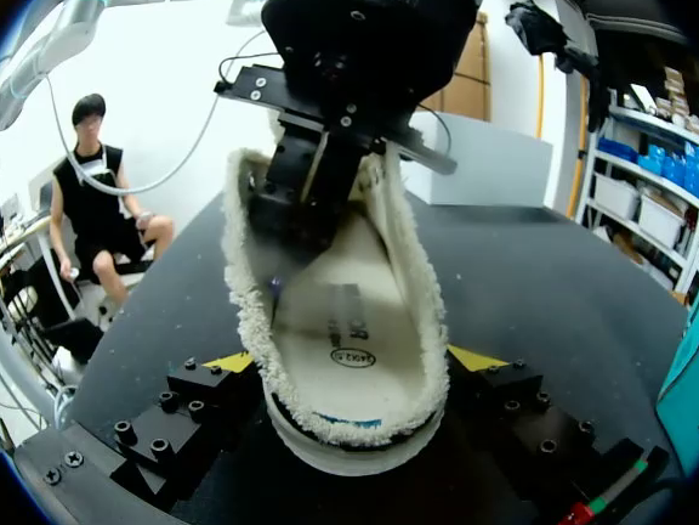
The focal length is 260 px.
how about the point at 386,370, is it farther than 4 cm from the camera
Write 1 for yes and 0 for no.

1

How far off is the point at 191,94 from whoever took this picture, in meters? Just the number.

1.080

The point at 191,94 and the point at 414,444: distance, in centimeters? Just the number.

176.8

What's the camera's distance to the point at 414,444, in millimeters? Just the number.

67

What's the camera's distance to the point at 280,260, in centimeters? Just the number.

13.4

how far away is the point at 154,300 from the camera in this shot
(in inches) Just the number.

6.5

